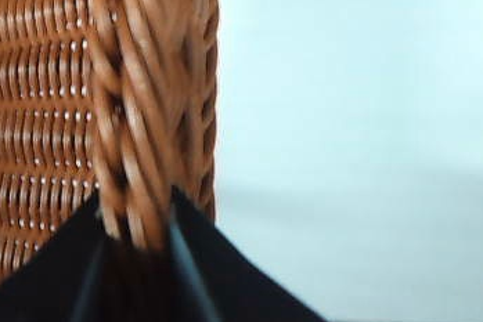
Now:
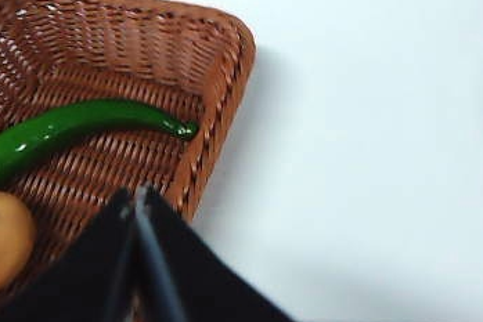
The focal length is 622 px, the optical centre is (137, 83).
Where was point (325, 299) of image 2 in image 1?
out of view
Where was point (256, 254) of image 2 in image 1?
[476, 273]
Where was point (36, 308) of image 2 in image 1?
on the gripper
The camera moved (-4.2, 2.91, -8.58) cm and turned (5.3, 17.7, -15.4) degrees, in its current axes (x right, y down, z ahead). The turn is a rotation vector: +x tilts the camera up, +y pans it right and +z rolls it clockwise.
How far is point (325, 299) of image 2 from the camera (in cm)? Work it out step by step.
Same point in image 1: out of view, so can't triangulate
Depth by eye ≈ 34.9 cm
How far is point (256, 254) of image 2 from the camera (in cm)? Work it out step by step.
Same point in image 1: (476, 273)
Lens distortion: small
Without the rotation = (476, 273) rotated by (-5.3, -17.7, 15.4) degrees = (203, 370)
Parallax in y = 370 - 254 = 116 px
Pixels from centre = 370 - 83 = 287 px
Depth = (focal length · move down - pixels from centre · move ahead) / parallax = (622 · 2.91 - 287 · (-8.58)) / 116 = (1810.02 - (-2462.46)) / 116 = 4272.48 / 116 = 36.8 cm
